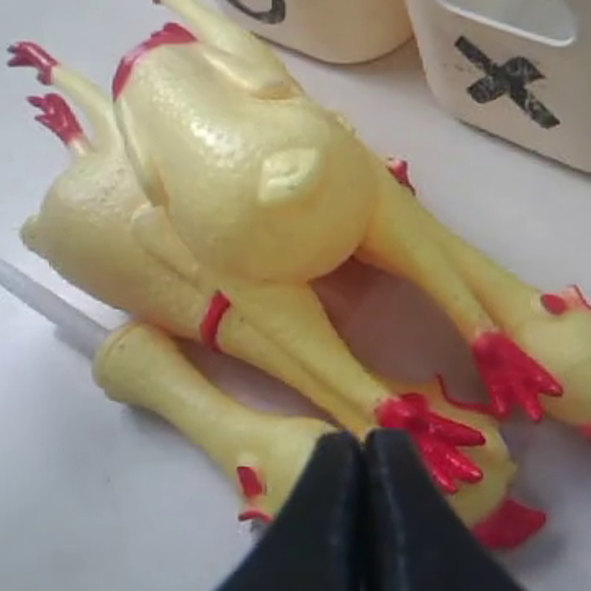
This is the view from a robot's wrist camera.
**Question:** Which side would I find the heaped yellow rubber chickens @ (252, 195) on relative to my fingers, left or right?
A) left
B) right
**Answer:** A) left

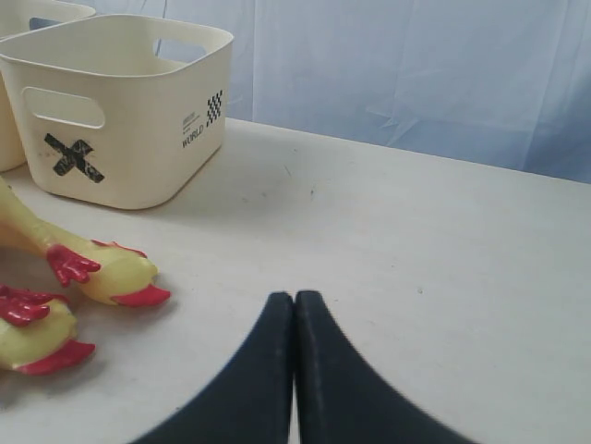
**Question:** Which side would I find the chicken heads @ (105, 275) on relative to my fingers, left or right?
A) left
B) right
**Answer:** A) left

